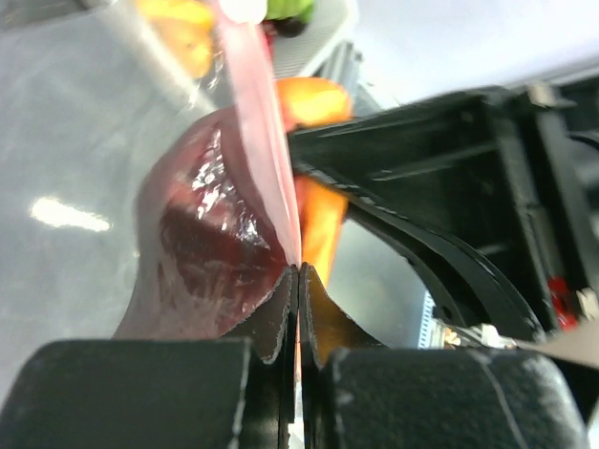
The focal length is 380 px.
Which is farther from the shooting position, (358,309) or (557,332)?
(358,309)

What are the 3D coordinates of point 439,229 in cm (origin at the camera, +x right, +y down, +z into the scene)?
(5.4, 0.2, 14.5)

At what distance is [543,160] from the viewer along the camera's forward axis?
143 mm

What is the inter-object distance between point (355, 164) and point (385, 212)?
0.023 m

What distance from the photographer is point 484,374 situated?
0.032 m

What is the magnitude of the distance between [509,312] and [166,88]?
41.1 cm

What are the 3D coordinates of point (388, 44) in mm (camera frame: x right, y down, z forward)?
(170, -345, 711)

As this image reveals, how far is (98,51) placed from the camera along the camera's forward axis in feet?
1.310

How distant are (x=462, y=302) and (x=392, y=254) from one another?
0.615 m

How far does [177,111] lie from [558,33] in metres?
0.629

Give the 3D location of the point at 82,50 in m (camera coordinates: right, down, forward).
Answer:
(-0.226, -0.182, 0.388)

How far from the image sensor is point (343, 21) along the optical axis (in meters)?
0.539

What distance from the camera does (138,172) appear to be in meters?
0.421

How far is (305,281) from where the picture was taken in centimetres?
12.3

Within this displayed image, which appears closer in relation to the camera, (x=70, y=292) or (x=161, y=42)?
(x=161, y=42)

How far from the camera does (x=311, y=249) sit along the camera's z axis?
0.483ft

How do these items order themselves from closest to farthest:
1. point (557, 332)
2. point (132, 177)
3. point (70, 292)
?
point (557, 332)
point (70, 292)
point (132, 177)

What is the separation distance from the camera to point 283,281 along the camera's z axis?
0.122 m

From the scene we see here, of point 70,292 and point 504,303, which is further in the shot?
point 70,292

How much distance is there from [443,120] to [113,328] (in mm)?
379

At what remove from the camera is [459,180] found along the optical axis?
152 mm

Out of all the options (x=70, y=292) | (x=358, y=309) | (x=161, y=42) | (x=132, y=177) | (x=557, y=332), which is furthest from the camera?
(x=358, y=309)

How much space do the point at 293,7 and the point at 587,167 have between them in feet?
1.411
